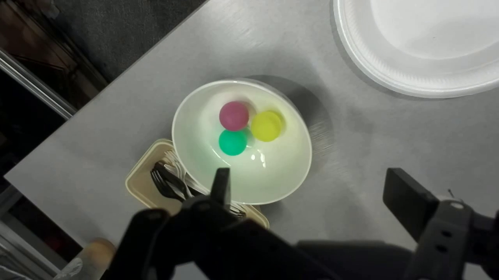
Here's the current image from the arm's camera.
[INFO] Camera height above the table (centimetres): 35.7
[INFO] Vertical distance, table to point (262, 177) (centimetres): 3.7
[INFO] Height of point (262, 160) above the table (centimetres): 2.0
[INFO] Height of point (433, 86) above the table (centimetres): 2.1
